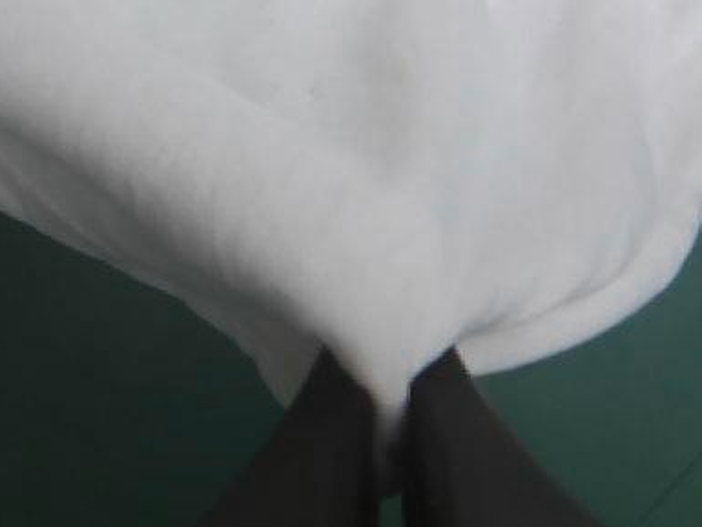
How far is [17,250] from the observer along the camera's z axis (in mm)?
241

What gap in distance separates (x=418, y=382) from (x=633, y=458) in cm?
17.8

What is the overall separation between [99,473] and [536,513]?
196mm

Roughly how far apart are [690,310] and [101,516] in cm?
17.1

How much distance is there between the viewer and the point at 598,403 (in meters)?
0.258

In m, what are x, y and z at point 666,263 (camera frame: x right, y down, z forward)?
(0.084, 0.000, 0.240)

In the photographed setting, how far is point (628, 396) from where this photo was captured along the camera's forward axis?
0.847ft

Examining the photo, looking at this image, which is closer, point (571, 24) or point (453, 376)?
point (453, 376)

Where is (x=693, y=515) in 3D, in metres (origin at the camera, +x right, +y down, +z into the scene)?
(0.097, 0.071, 0.266)

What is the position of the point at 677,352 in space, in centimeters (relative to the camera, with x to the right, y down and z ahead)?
(9.1, 2.5, 25.6)

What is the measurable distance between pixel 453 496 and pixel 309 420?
2.0 centimetres

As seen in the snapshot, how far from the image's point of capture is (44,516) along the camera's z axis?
0.835ft

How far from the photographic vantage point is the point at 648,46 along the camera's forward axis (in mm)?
226

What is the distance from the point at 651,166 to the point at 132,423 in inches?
6.02

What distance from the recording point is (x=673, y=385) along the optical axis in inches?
10.16

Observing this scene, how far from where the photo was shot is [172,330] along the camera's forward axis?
247 millimetres

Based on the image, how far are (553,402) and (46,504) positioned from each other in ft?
0.461

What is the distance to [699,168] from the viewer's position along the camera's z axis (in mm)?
234

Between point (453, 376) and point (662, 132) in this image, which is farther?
point (662, 132)

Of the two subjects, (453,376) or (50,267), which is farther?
(50,267)

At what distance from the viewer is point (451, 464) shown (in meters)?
0.088
